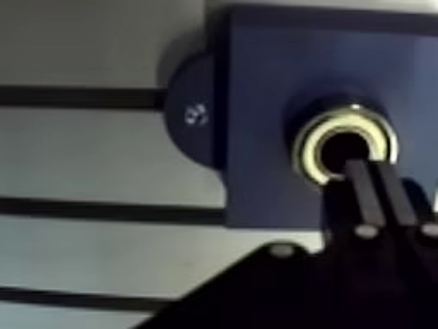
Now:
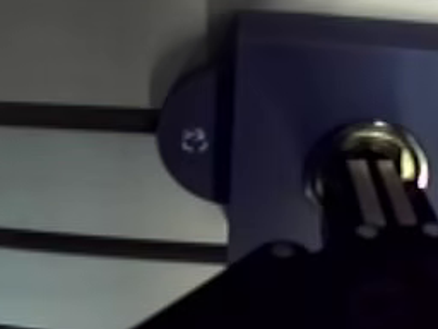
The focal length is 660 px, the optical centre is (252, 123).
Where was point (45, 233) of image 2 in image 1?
[59, 203]
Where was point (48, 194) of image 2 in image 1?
[63, 166]
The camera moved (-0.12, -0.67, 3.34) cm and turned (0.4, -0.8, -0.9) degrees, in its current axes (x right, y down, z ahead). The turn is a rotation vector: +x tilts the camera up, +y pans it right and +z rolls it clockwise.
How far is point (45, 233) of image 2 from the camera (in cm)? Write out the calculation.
Same point in image 1: (59, 203)
Lens distortion: too large to triangulate
Estimated depth ≈ 22.7 cm
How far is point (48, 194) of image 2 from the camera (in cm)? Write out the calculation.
Same point in image 1: (63, 166)
Lens distortion: too large to triangulate
Estimated depth ≈ 21.3 cm
